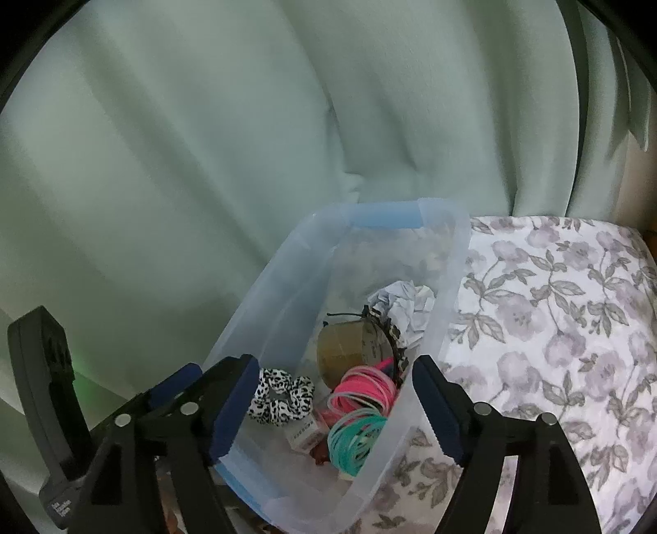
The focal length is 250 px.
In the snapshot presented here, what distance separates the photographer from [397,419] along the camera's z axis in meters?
0.13

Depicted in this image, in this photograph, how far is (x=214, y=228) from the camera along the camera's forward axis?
12.69 inches

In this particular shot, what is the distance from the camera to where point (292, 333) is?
32.2 cm

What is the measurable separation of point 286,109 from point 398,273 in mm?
313

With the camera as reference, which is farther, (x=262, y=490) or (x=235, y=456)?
(x=235, y=456)

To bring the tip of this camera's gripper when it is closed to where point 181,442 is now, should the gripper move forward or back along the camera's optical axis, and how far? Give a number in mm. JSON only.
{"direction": "back", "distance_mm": 77}

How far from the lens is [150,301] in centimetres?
26.2

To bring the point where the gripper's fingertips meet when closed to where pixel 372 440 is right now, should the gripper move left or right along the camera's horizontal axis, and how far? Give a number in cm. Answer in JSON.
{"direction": "right", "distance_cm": 3.2}

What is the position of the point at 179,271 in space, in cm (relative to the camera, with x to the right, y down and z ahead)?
(-20.2, -2.3, 28.8)

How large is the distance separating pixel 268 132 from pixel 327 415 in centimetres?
38.5

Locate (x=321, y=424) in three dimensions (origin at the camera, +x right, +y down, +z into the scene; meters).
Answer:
(-0.013, 0.151, 0.253)

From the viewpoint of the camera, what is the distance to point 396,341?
0.864ft

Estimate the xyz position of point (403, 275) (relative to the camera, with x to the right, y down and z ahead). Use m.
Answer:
(0.113, -0.023, 0.399)

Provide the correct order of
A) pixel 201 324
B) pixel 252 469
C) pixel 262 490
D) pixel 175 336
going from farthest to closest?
pixel 201 324, pixel 175 336, pixel 252 469, pixel 262 490

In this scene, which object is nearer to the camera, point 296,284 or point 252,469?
point 252,469

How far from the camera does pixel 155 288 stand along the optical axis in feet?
0.87

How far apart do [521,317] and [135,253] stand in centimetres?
49.4

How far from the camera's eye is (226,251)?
1.124ft

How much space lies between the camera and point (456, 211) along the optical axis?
20.5 centimetres

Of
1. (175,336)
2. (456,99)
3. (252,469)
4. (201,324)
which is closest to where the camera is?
(252,469)

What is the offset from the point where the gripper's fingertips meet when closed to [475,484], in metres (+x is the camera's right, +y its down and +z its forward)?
(0.033, 0.011, -0.089)

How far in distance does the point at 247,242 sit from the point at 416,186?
29.8 cm

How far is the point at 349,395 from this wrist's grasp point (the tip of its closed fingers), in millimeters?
121

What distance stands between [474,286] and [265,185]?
1.163 ft

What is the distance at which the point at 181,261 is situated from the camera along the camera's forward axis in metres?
0.29

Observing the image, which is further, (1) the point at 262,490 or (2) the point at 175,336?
(2) the point at 175,336

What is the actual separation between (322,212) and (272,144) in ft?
0.46
